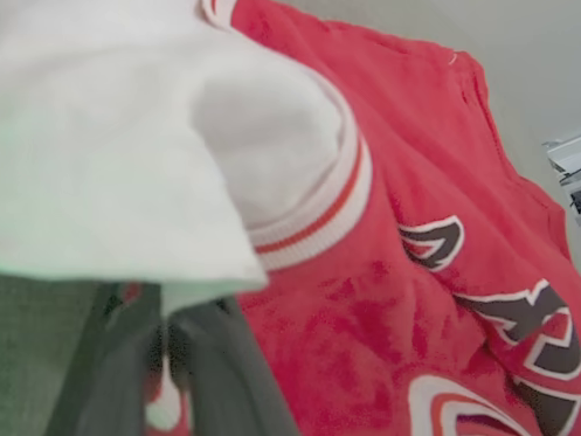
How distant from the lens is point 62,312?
0.381 ft

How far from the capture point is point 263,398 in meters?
0.069

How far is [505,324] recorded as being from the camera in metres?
0.248

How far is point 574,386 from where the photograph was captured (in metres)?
0.266

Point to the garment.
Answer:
[75, 122]
